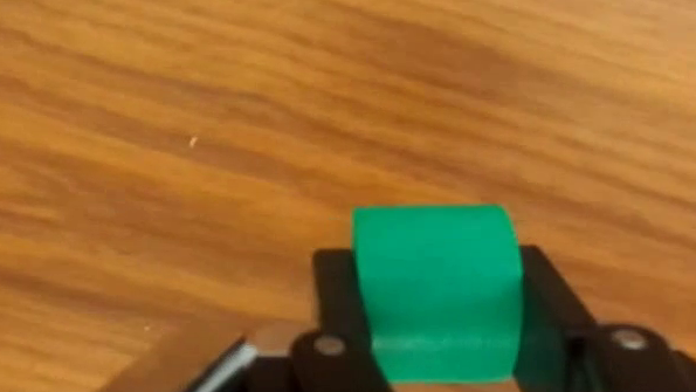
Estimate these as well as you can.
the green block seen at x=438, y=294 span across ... 1 inch
